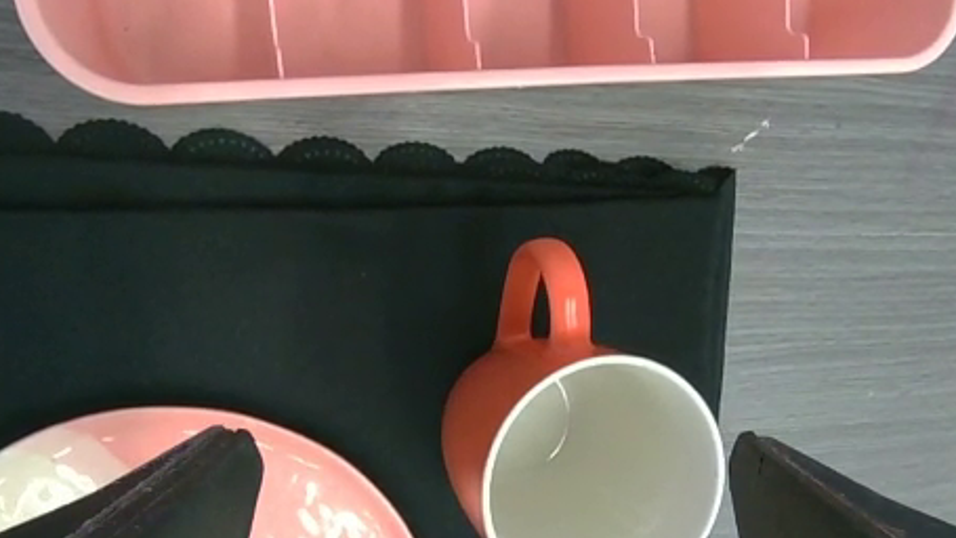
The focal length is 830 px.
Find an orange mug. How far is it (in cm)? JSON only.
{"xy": [580, 446], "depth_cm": 33.9}
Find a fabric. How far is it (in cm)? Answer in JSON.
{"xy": [19, 307], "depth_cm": 29.0}
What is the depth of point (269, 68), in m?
0.307
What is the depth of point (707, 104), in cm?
36.3
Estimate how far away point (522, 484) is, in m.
0.337
